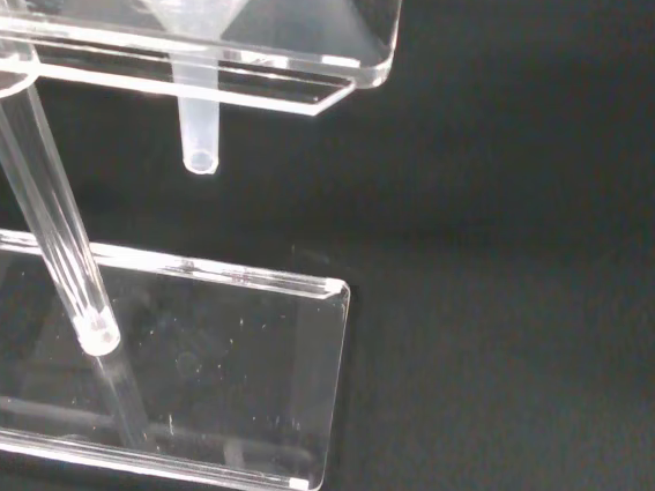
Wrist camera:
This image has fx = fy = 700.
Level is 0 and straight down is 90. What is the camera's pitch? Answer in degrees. 52
